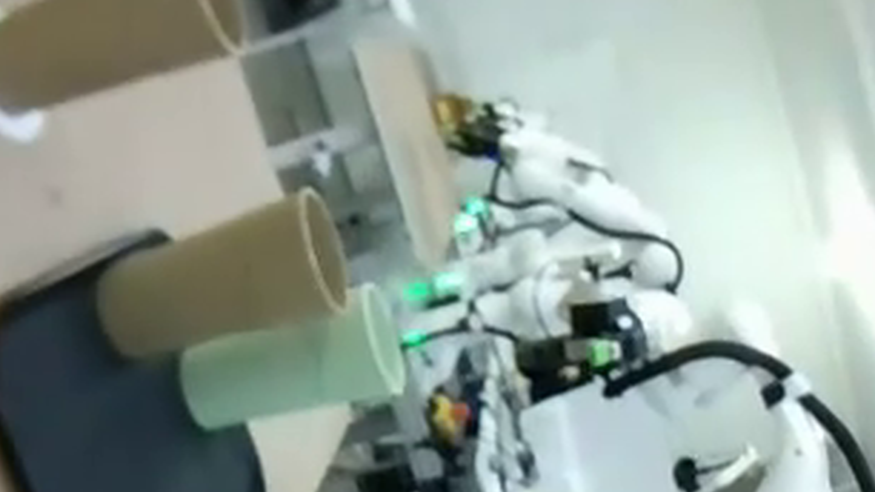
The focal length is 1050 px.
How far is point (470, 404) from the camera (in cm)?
288.0
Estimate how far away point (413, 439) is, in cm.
260.5
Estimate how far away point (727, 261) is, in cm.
526.0
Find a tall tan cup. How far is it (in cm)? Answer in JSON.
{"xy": [267, 267], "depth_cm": 65.7}
